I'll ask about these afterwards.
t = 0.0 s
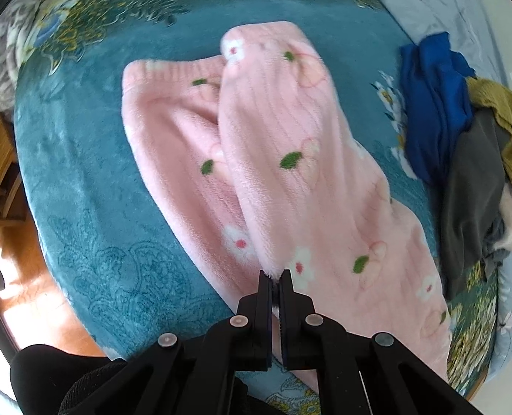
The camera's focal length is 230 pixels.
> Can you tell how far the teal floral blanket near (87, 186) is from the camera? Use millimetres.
The distance from the camera to the teal floral blanket near (87, 186) comes out to 168 millimeters.
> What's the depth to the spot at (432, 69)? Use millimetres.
The spot at (432, 69) appears at a camera distance of 249 millimeters.
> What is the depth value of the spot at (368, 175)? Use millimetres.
The depth at the spot at (368, 175) is 207 millimeters.
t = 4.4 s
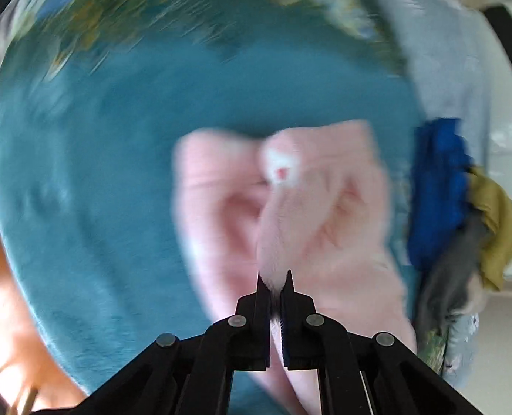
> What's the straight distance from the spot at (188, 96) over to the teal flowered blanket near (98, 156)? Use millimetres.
The actual distance between the spot at (188, 96) and the teal flowered blanket near (98, 156) is close to 82 millimeters.
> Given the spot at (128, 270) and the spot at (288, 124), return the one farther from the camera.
Given the spot at (128, 270) and the spot at (288, 124), the farther one from the lens is the spot at (288, 124).
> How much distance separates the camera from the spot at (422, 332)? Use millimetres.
From the viewpoint of this photo, the spot at (422, 332) is 293 millimeters away.
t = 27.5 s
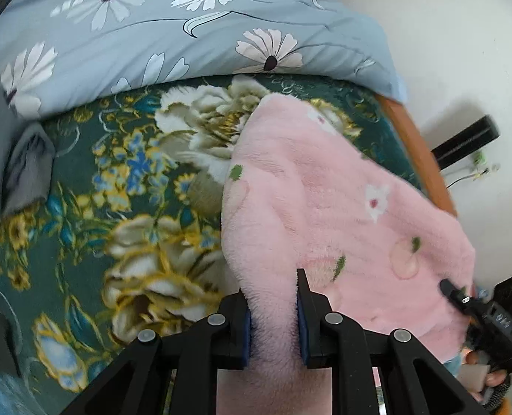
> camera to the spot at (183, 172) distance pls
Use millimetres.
In camera coordinates, the spot at (183, 172) has a depth of 252 millimeters.
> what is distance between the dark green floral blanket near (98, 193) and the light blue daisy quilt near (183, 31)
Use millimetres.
Measured in 3D, the distance from the dark green floral blanket near (98, 193) to the light blue daisy quilt near (183, 31) is 260 millimeters.
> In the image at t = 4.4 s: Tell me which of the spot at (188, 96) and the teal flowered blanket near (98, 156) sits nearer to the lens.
Between the spot at (188, 96) and the teal flowered blanket near (98, 156), the one more in the foreground is the teal flowered blanket near (98, 156).
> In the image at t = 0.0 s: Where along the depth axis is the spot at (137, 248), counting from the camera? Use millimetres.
Measured from the camera, the spot at (137, 248) is 177 millimeters away.
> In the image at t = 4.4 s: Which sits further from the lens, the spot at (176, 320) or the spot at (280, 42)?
Seen from the camera, of the spot at (280, 42) and the spot at (176, 320) the further one is the spot at (280, 42).
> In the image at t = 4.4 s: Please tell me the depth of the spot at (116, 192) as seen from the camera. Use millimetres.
The distance from the camera to the spot at (116, 192) comes out to 130 millimeters.
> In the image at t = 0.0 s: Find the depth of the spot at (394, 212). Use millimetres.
The image puts the spot at (394, 212) at a depth of 212 millimeters.
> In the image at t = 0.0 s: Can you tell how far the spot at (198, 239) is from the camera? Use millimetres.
Looking through the camera, the spot at (198, 239) is about 173 millimeters away.
